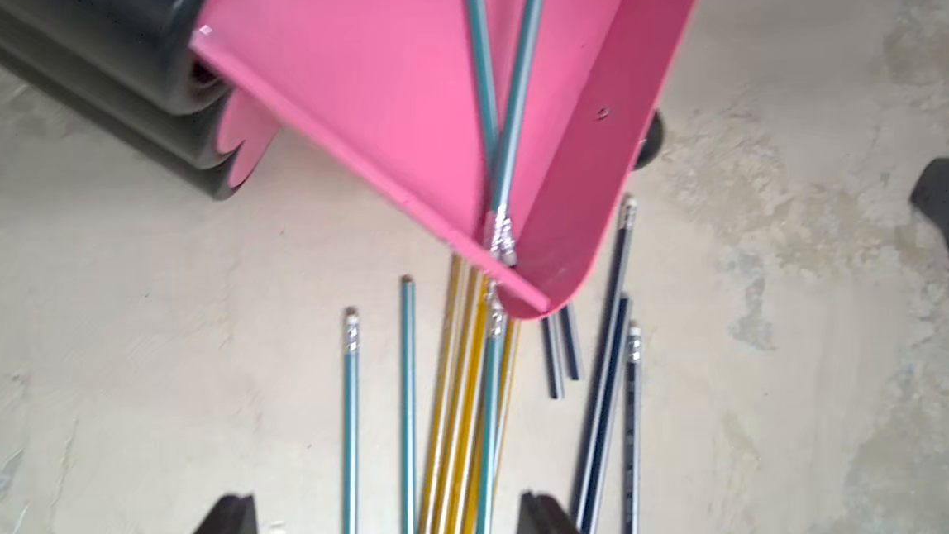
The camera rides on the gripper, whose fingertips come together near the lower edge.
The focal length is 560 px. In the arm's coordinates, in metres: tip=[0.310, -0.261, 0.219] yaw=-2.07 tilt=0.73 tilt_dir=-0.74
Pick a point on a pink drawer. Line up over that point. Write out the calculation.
Pink drawer: at (355, 10)
Spot straight below the gripper: (316, 410)
Gap right in the picture ≈ 0.001 m
Gap up in the picture ≈ 0.135 m
Picture right, in the arm's axes = (cos(yaw), sin(yaw)) = (cos(-2.07), sin(-2.07)) = (-0.479, -0.878)
Picture up, in the arm's axes = (-sin(yaw), cos(yaw)) = (0.878, -0.479)
Move = gap right · picture right + gap up · picture up = 0.001 · (-0.479, -0.878) + 0.135 · (0.878, -0.479) = (0.118, -0.066) m
Target = tip + move = (0.310, -0.261) + (0.118, -0.066) = (0.428, -0.327) m
Length of the move = √(0.118² + (-0.066)²) = 0.135 m
Lined up already (within 0.02 m)? 0.135 ≥ 0.02, so no
